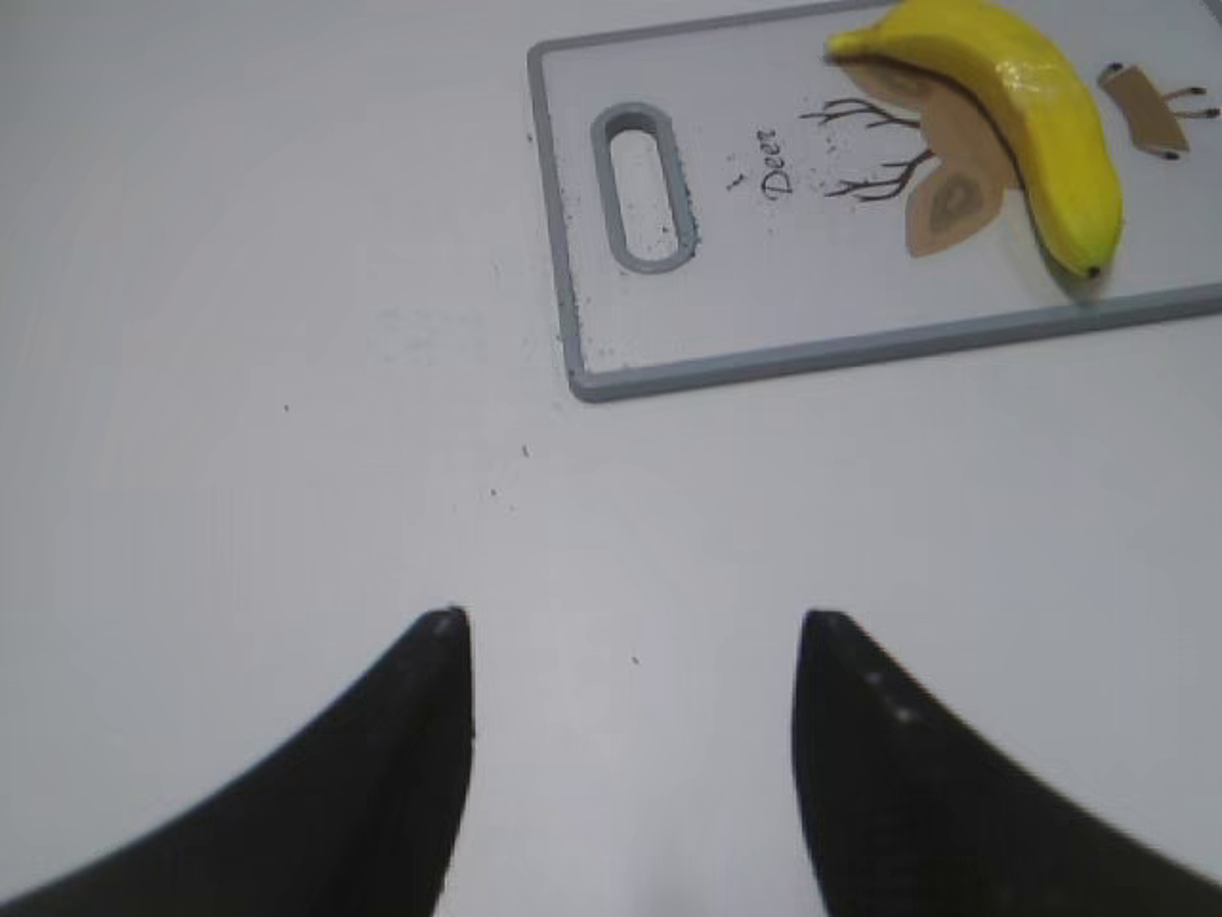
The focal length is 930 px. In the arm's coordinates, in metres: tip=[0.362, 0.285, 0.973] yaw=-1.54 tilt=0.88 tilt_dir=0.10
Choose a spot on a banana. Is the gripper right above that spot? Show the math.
Banana: at (1011, 104)
Where the gripper would land: (669, 858)
Offset right in the image ~ 0.157 m
Offset up in the image ~ 0.305 m
Image right, in the arm's axes = (cos(yaw), sin(yaw)) = (cos(-1.54), sin(-1.54)) = (0.031, -1.000)
Image up, in the arm's axes = (-sin(yaw), cos(yaw)) = (1.000, 0.031)
Move = offset right * image right + offset up * image up = 0.157 * (0.031, -1.000) + 0.305 * (1.000, 0.031) = (0.310, -0.148) m
Goal = tip + move = (0.362, 0.285) + (0.310, -0.148) = (0.672, 0.137) m
Length of the move = sqrt(0.310**2 + (-0.148)**2) = 0.344 m
Lined up (within 0.02 m)? 0.344 >= 0.02, so no
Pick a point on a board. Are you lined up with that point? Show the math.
Board: at (802, 323)
Where the gripper would land: (669, 858)
Offset right in the image ~ 0.060 m
Offset up in the image ~ 0.209 m
Image right, in the arm's axes = (cos(yaw), sin(yaw)) = (cos(-1.54), sin(-1.54)) = (0.031, -1.000)
Image up, in the arm's axes = (-sin(yaw), cos(yaw)) = (1.000, 0.031)
Move = offset right * image right + offset up * image up = 0.060 * (0.031, -1.000) + 0.209 * (1.000, 0.031) = (0.211, -0.054) m
Goal = tip + move = (0.362, 0.285) + (0.211, -0.054) = (0.573, 0.231) m
Length of the move = sqrt(0.211**2 + (-0.054)**2) = 0.218 m
Lined up (within 0.02 m)? 0.218 >= 0.02, so no
